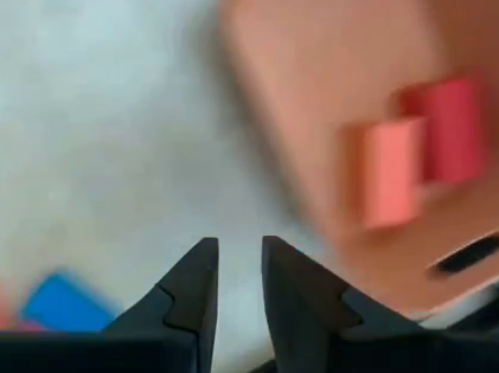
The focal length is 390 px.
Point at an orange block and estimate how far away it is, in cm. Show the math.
Position in the image: (391, 175)
Edge pixels: (389, 225), (394, 121)
Apparent span = √((394 − 389)² + (225 − 121)²) = 104 px
Real span ≈ 6.1 cm
Depth = focal length × real span ÷ apparent span = 390 × 6.1 ÷ 104 = 22.9 cm
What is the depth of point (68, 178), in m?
0.229
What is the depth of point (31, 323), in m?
0.230
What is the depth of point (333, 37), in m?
0.232
